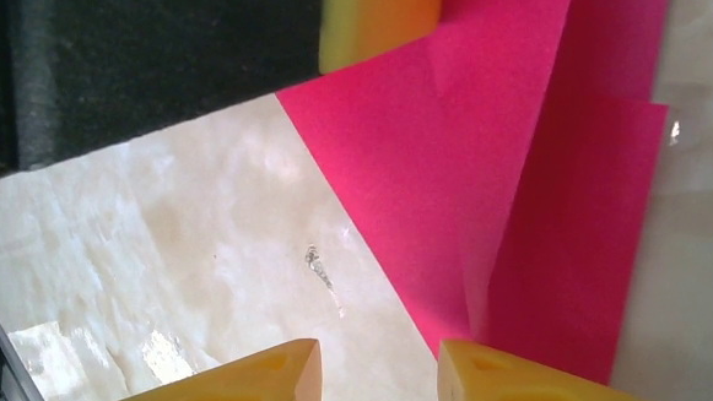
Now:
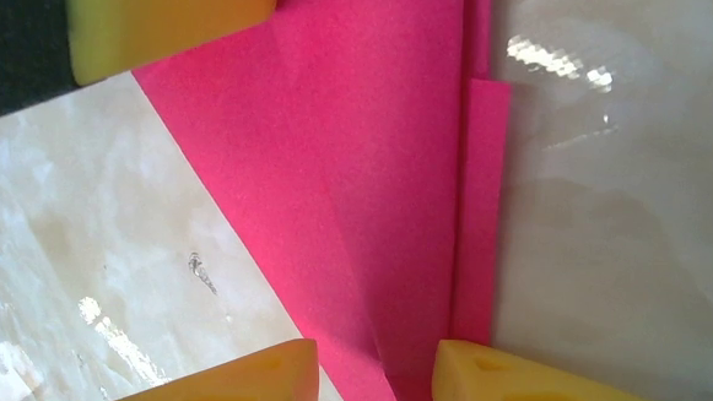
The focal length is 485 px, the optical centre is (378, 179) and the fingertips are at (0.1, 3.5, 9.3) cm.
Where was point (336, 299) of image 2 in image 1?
[457, 300]
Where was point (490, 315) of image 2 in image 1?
[625, 319]
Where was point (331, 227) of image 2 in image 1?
[460, 230]
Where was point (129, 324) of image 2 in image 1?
[233, 313]
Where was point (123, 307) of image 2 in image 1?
[229, 296]
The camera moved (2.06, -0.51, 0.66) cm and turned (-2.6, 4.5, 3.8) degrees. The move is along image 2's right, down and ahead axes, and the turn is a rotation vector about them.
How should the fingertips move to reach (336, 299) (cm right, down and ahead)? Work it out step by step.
Match in image 1: (457, 300)
Lens distortion: small
Without the rotation = (457, 300) rotated by (2.6, -4.5, -3.8) degrees = (425, 272)
Disparity in x = 425 − 336 = 89 px
Pixels from centre = 425 − 378 = 47 px
Depth = (focal length × move right − pixels from centre × move ahead) ÷ disparity = (485 × 2.06 − 47 × 0.66) ÷ 89 = (999.1 − 31.02) ÷ 89 = 968.08 ÷ 89 = 10.9 cm
Right of the camera = (x − centre x) × depth ÷ focal length = (336 − 378) × 10.9 ÷ 485 = -0.9 cm
Down from the camera = (y − centre y) × depth ÷ focal length = (299 − 179) × 10.9 ÷ 485 = 2.7 cm
From the fingertips = (right, down, depth) − fingertips = (-0.9, 2.7, 10.9) − (0.1, 3.5, 9.3) = (-1.0, -0.8, 1.6) cm
Would the fingertips close on that exact spot? no
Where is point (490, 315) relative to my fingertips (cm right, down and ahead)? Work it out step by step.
Match in image 1: (625, 319)
Lens distortion: small
Without the rotation = (625, 319) rotated by (2.6, -4.5, -3.8) degrees = (584, 276)
Disparity in x = 584 − 490 = 94 px
Pixels from centre = 584 − 378 = 206 px
Depth = (focal length × move right − pixels from centre × move ahead) ÷ disparity = (485 × 2.06 − 206 × 0.66) ÷ 94 = (999.1 − 135.96) ÷ 94 = 863.14 ÷ 94 = 9.2 cm
Right of the camera = (x − centre x) × depth ÷ focal length = (490 − 378) × 9.2 ÷ 485 = 2.1 cm
Down from the camera = (y − centre y) × depth ÷ focal length = (315 − 179) × 9.2 ÷ 485 = 2.6 cm
From the fingertips = (right, down, depth) − fingertips = (2.1, 2.6, 9.2) − (0.1, 3.5, 9.3) = (2.0, -0.9, -0.1) cm
Would the fingertips close on that exact spot? maybe
